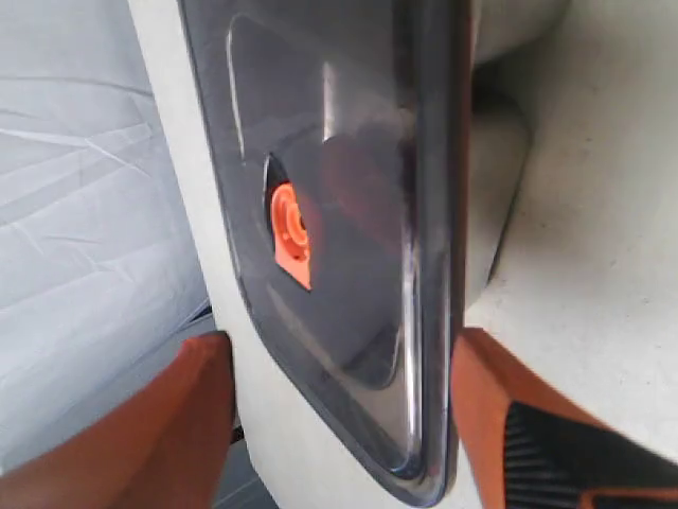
Input: Before grasping the lid near x=335, y=106, what lateral and vertical alignment move is needed in cm?
Output: 0.2 centimetres left, 5.4 centimetres up
Input: What's the approach-axis offset to the lid near x=335, y=106 from the fingertips in cm?
Output: 4.1 centimetres
